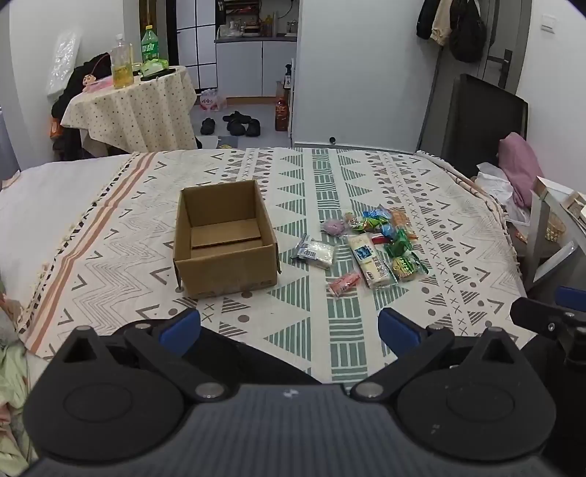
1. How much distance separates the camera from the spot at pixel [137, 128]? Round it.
about 86 centimetres
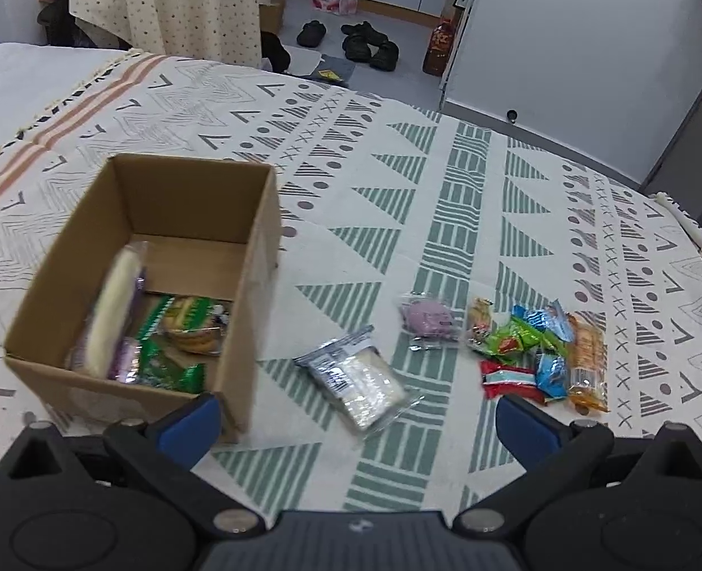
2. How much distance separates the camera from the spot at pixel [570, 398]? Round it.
about 34 centimetres
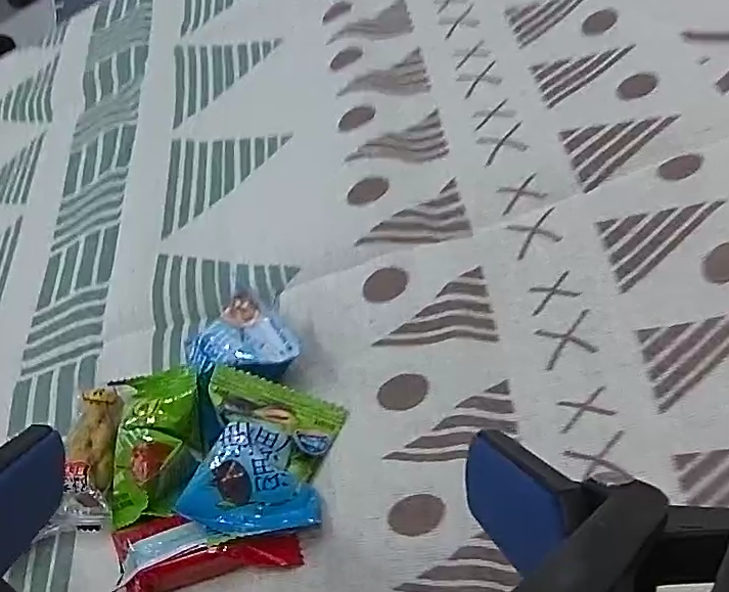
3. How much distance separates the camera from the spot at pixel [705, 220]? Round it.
about 25 centimetres
